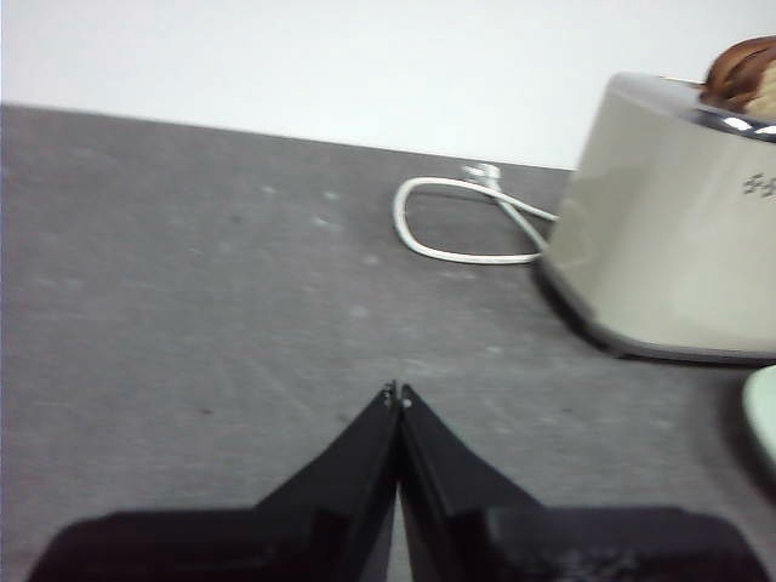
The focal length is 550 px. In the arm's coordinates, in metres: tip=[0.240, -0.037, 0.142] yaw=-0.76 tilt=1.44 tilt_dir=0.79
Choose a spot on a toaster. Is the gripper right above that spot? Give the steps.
Toaster: at (668, 237)
Where the gripper would land: below the picture
Gap right in the picture ≈ 0.182 m
Gap up in the picture ≈ 0.241 m
Picture right, in the arm's axes = (cos(yaw), sin(yaw)) = (cos(-0.76), sin(-0.76)) = (0.725, -0.689)
Picture up, in the arm's axes = (-sin(yaw), cos(yaw)) = (0.689, 0.725)
Move = gap right · picture right + gap up · picture up = 0.182 · (0.725, -0.689) + 0.241 · (0.689, 0.725) = (0.298, 0.049) m
New position = tip + move = (0.240, -0.037) + (0.298, 0.049) = (0.538, 0.012) m
Distance to move = √(0.298² + 0.049²) = 0.302 m
Lined up (within 0.02 m)? 0.302 ≥ 0.02, so no
